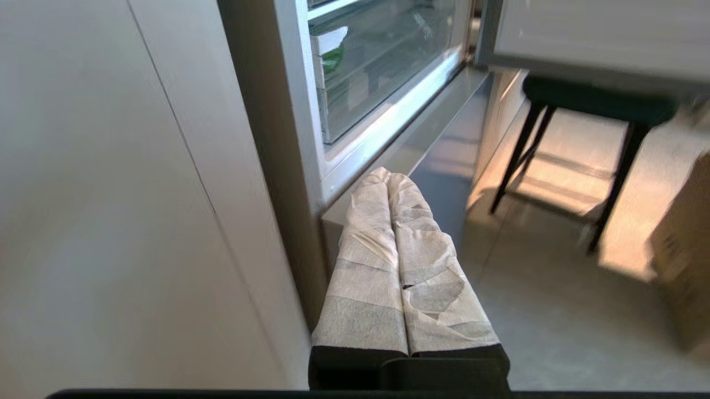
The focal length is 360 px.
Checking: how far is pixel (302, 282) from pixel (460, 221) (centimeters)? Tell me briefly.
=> It's about 59.6cm.
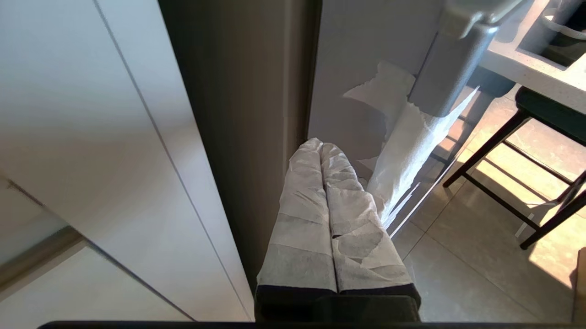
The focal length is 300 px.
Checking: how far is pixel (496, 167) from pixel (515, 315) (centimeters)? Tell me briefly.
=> It's about 65.8cm.
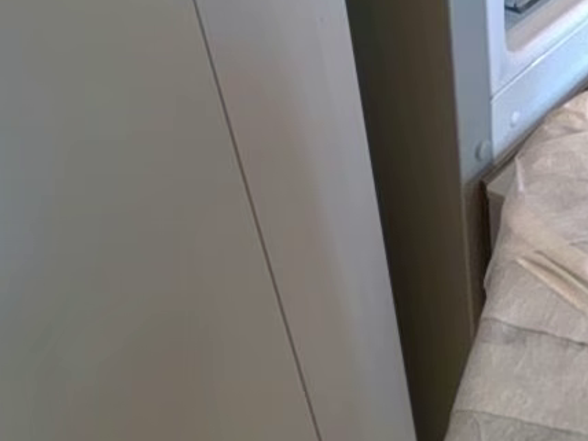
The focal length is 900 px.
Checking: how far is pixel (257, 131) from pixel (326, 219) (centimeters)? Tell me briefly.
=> It's about 5.9cm.
